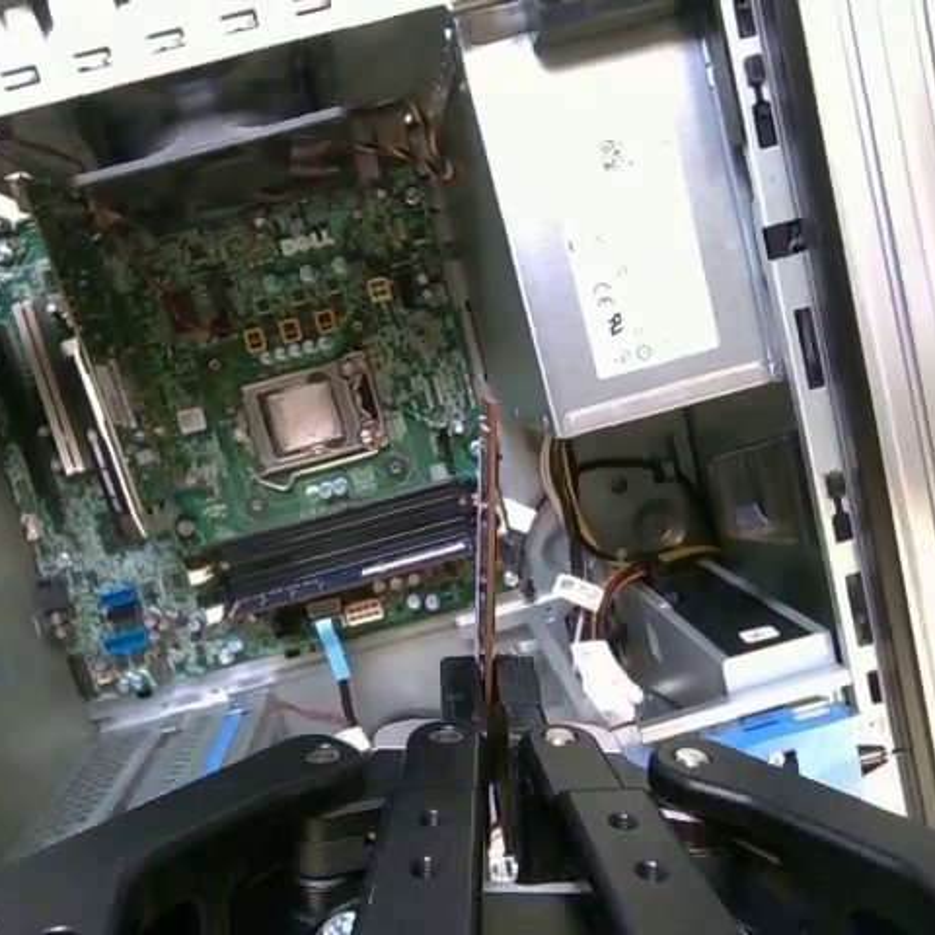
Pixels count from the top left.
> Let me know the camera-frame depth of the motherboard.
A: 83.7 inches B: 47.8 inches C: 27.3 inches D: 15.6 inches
D
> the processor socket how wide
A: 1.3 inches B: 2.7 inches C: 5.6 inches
B
